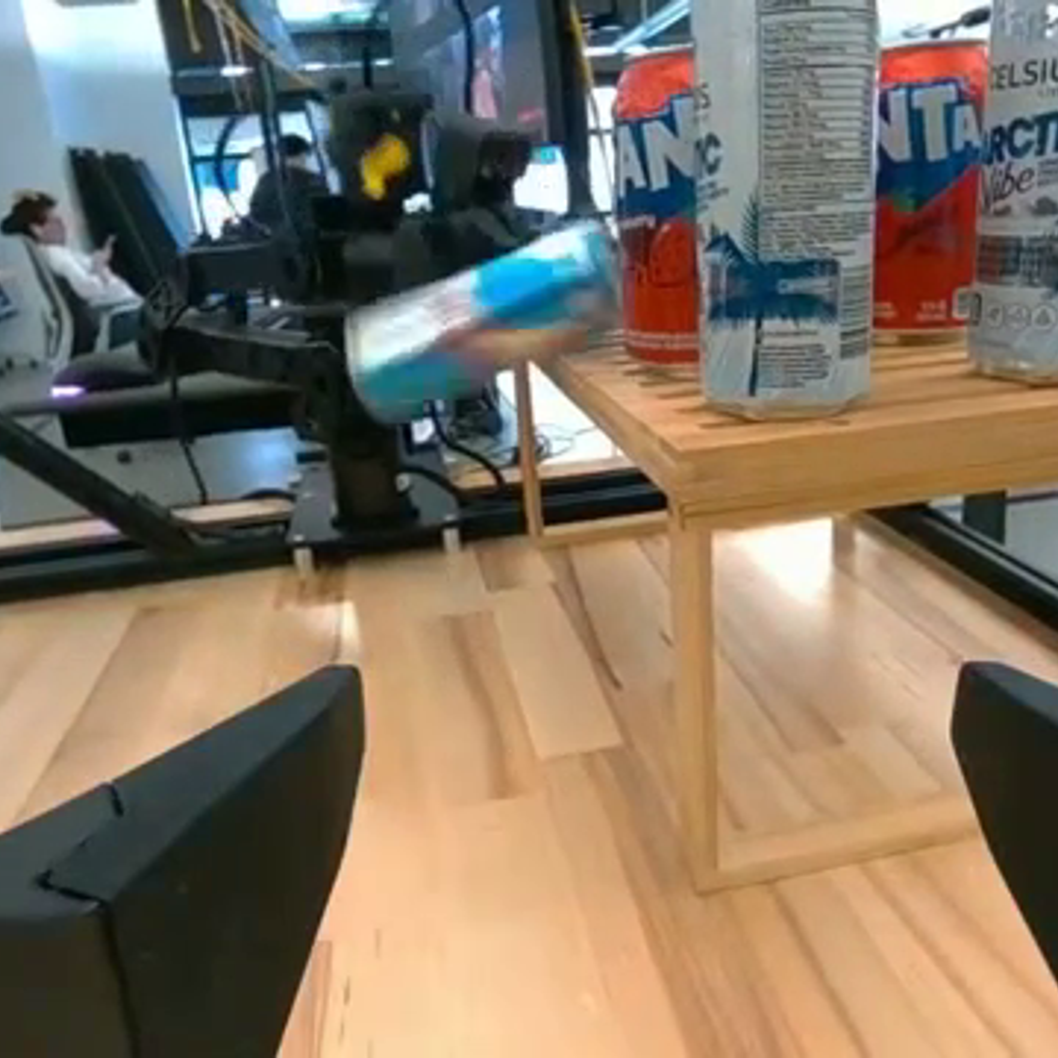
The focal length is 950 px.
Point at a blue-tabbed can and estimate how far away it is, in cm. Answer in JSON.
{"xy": [433, 339], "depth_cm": 50.5}
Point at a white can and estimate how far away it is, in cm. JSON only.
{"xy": [786, 54], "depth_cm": 27.4}
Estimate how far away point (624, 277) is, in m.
0.399
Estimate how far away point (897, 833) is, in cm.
36.3
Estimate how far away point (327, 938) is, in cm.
33.6
